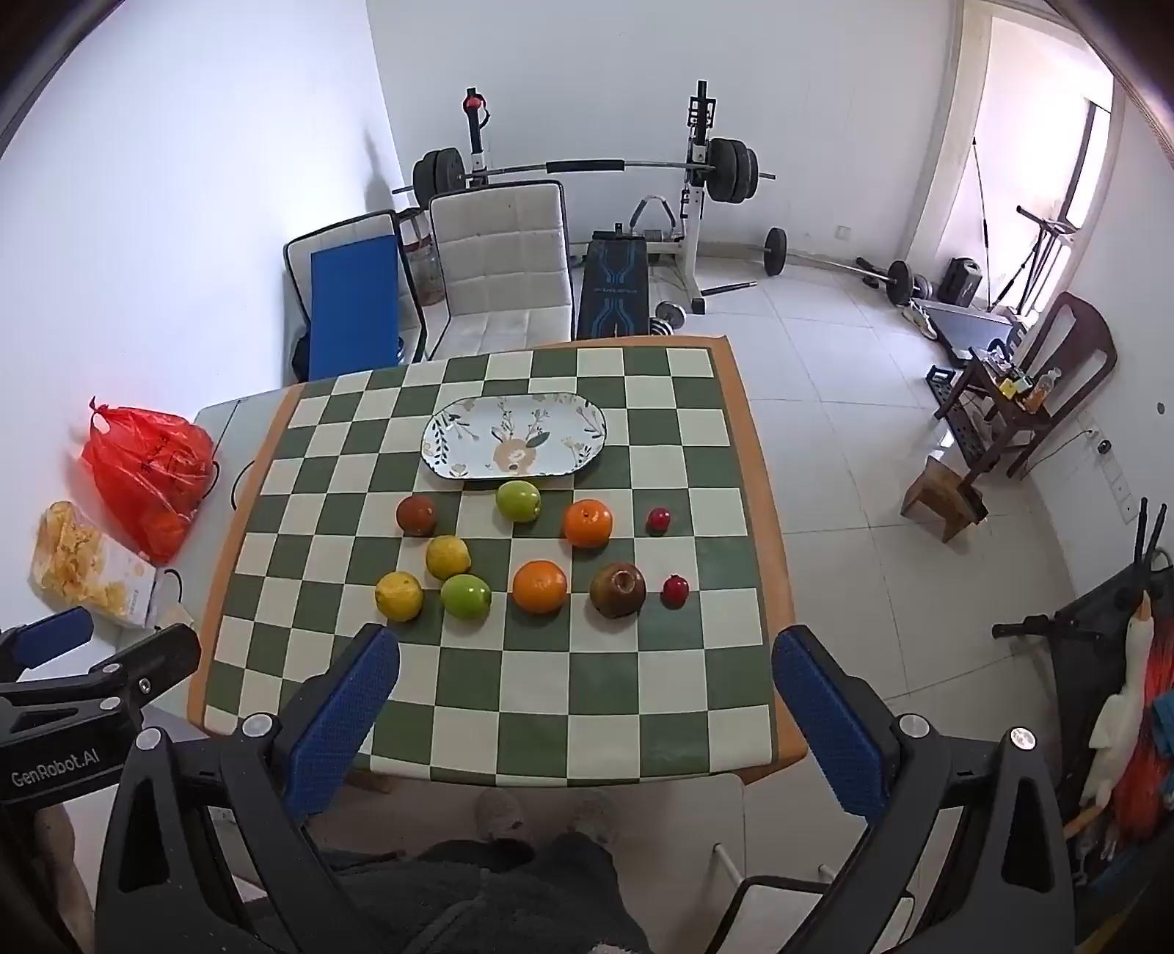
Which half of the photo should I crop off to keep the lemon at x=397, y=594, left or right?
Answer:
Right.
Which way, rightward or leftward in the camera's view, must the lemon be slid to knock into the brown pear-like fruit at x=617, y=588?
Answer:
Rightward.
